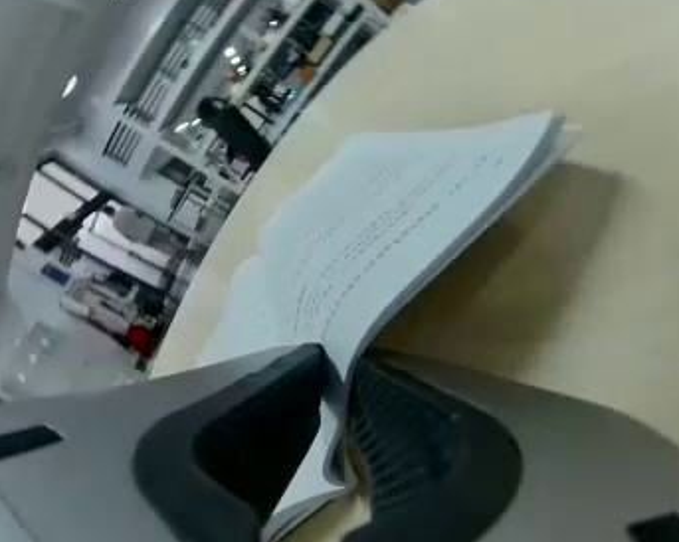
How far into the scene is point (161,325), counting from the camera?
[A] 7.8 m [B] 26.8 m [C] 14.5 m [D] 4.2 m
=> D
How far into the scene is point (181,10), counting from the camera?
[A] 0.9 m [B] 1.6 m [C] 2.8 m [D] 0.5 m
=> B
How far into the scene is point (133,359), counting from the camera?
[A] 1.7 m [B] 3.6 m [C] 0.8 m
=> B
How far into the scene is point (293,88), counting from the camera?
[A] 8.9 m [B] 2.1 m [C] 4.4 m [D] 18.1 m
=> B
